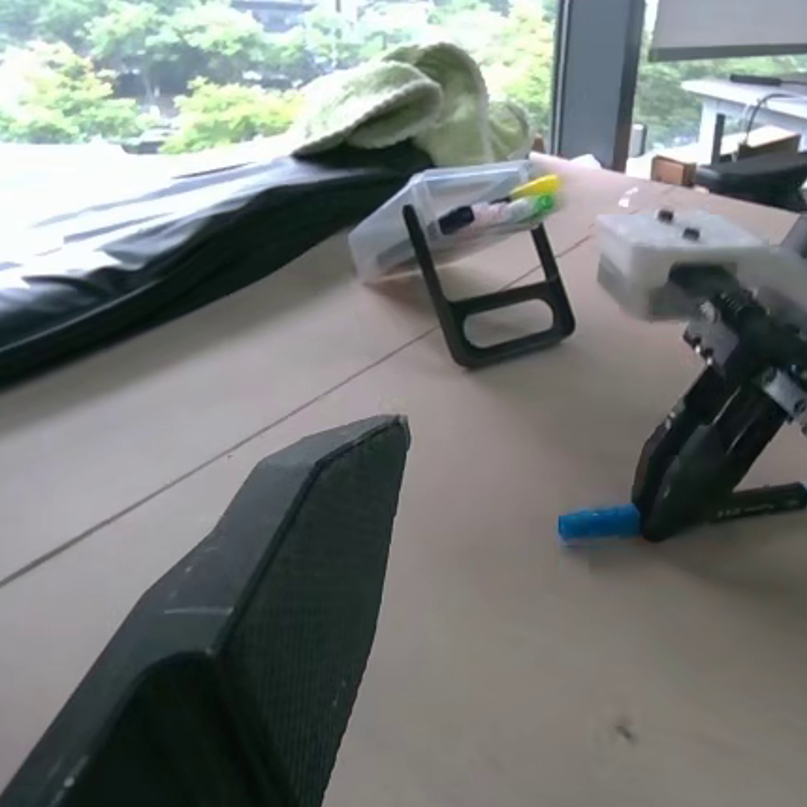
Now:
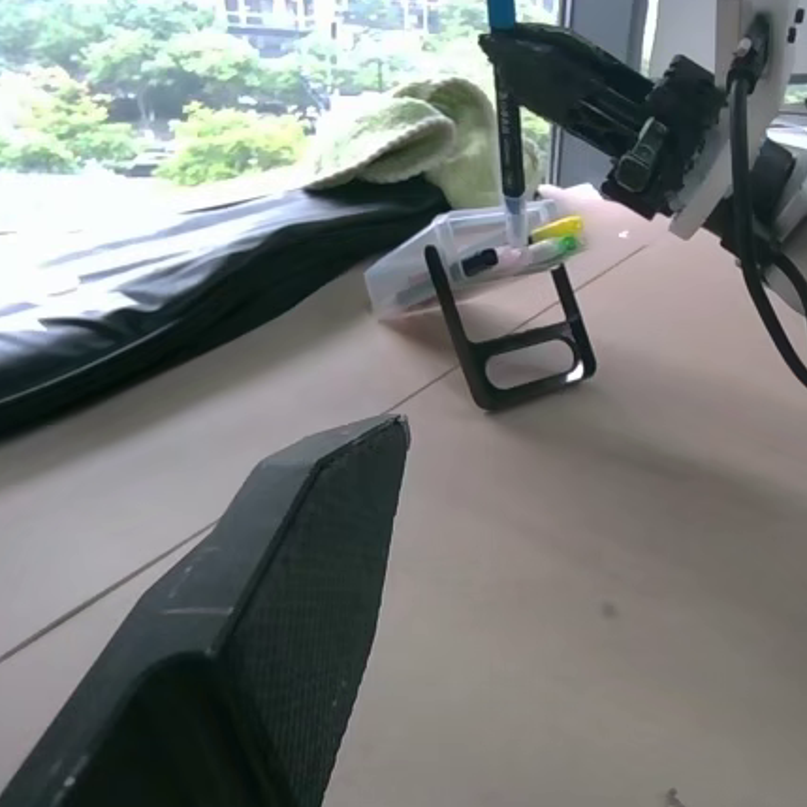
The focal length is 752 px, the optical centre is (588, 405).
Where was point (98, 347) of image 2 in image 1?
[81, 303]
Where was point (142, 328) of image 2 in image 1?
[125, 286]
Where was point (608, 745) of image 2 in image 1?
[560, 677]
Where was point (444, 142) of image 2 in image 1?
[431, 106]
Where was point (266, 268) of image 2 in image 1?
[250, 229]
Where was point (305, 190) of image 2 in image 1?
[294, 156]
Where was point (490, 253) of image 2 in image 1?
[466, 210]
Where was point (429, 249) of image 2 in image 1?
[407, 208]
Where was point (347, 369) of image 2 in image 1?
[329, 328]
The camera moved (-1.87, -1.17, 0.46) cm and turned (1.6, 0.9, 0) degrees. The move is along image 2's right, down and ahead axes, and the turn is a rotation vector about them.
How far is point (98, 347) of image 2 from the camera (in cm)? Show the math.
In image 1: (81, 303)
Lens distortion: small
Without the rotation = (81, 303) rotated by (-1.6, -0.9, 0) degrees = (65, 323)
Shift in x = 65 − 98 = -33 px
Pixels from centre = 65 − 588 = -523 px
Depth = (focal length × move right − pixels from centre × move ahead) / shift = (752 × (-1.87) − (-523) × 0.46) / (-33) = (-1406.24 − (-240.58)) / (-33) = -1165.66 / (-33) = 35.3 cm
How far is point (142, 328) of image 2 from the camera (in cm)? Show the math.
In image 1: (125, 286)
Lens distortion: small
Without the rotation = (125, 286) rotated by (-1.6, -0.9, 0) degrees = (110, 306)
Shift in x = 110 − 142 = -32 px
Pixels from centre = 110 − 588 = -478 px
Depth = (focal length × move right − pixels from centre × move ahead) / shift = (752 × (-1.87) − (-478) × 0.46) / (-32) = (-1406.24 − (-219.88)) / (-32) = -1186.36 / (-32) = 37.1 cm
